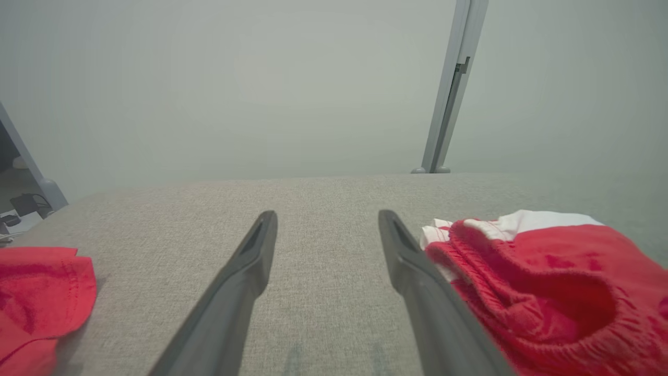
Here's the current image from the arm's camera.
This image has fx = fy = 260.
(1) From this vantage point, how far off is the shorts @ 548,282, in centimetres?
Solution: ~13.5 cm
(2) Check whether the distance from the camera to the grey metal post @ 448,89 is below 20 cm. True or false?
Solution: false
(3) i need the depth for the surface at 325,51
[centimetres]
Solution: ~52.2 cm
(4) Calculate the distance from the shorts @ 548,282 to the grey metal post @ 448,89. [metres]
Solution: ~0.566 m
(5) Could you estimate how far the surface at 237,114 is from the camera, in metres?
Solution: ~0.576 m
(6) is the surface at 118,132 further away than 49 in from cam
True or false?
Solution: false
